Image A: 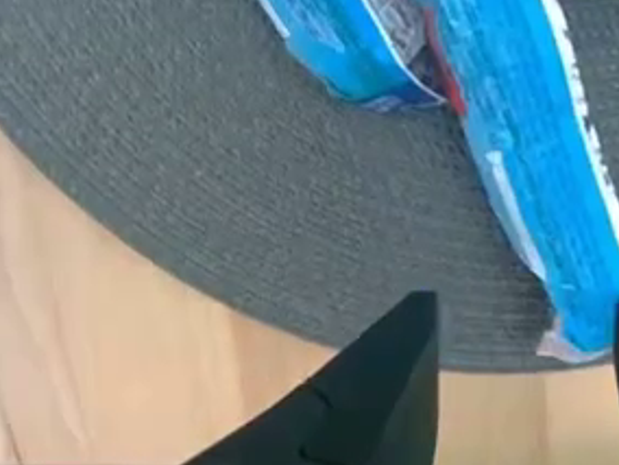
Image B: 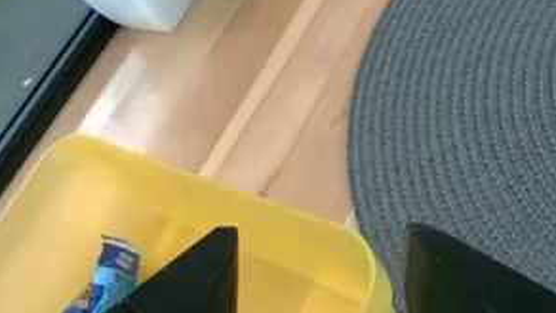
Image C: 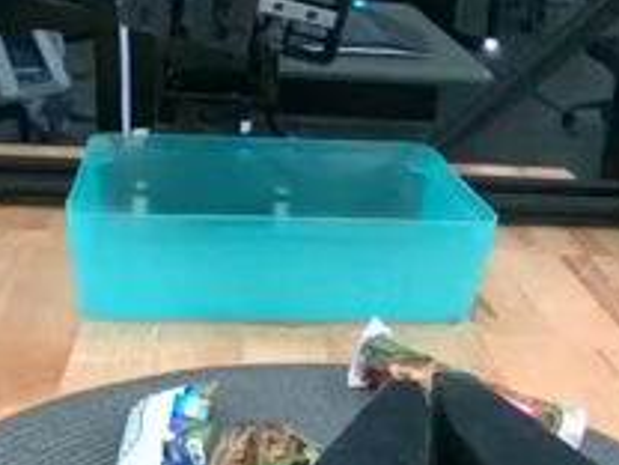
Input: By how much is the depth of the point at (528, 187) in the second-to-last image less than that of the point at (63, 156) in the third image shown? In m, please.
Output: 0.576 metres
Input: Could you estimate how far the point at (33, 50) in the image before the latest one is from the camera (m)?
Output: about 2.173 metres
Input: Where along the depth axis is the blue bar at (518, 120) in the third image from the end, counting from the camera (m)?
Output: about 0.159 metres
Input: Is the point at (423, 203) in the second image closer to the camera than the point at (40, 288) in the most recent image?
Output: yes
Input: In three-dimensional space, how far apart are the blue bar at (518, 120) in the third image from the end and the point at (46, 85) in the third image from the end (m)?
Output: about 0.124 metres
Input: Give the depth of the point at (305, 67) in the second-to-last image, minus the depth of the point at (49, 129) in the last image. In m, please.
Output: -0.721 metres
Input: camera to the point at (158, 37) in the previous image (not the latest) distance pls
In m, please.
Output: about 0.425 metres
